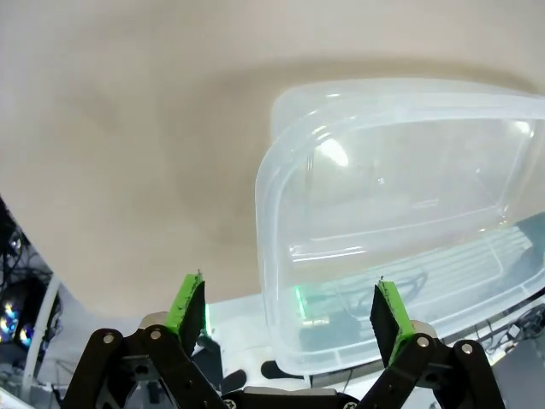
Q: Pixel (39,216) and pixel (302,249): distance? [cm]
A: approximately 23.6 cm
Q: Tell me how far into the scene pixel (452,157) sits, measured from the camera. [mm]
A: approximately 242 mm
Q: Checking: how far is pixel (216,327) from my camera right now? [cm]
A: approximately 41.1 cm
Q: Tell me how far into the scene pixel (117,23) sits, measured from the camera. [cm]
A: approximately 14.7 cm
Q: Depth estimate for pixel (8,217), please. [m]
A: approximately 1.065 m
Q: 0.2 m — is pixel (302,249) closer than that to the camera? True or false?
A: false
